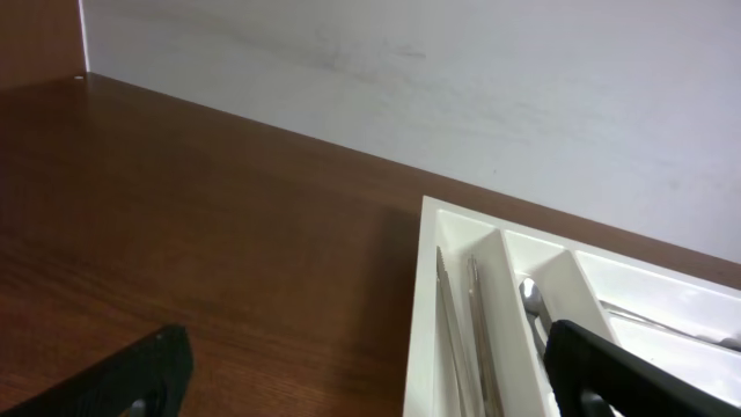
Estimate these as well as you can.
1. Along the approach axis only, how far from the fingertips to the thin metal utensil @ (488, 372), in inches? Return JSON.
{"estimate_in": 6}
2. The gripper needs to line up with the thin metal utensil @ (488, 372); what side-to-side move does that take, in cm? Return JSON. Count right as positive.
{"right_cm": 10}
